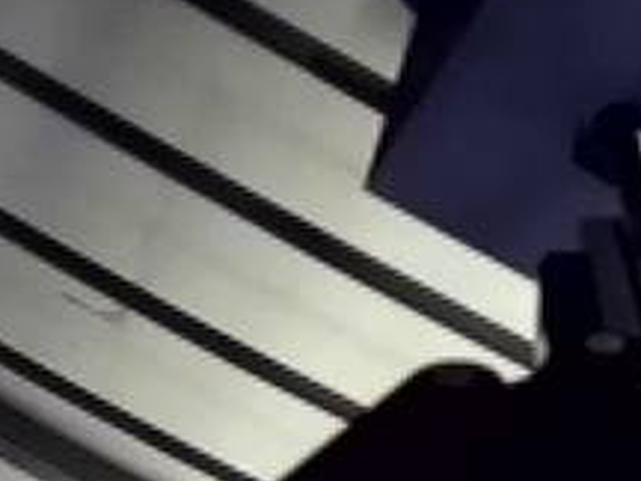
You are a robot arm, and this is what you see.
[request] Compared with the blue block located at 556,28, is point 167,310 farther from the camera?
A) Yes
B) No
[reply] A)
